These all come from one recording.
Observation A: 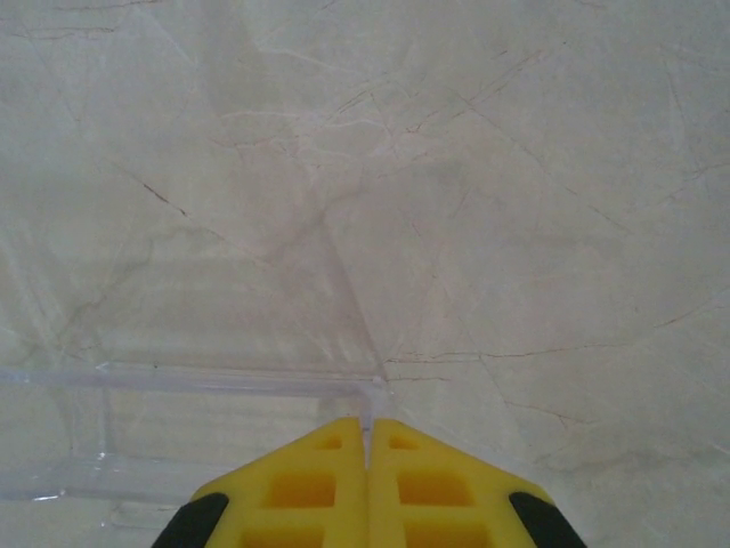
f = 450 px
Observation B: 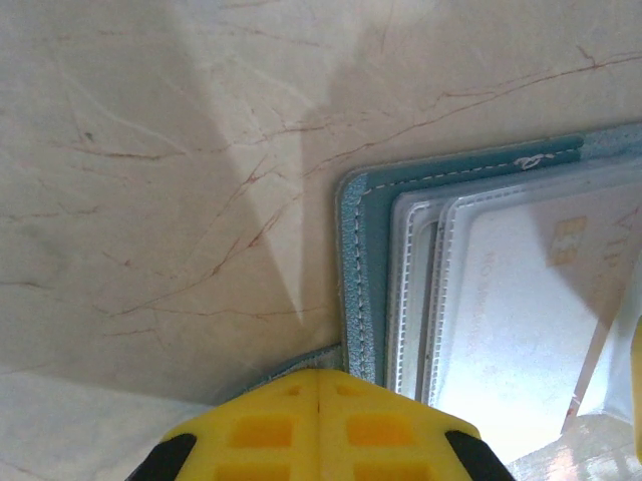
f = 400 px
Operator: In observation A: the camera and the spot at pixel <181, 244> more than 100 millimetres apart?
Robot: Yes.
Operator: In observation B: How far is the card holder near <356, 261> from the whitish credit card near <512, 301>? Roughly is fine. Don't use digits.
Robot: Thirty-nine millimetres.
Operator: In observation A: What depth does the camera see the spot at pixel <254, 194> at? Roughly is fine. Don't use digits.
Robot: One hundred forty-two millimetres.
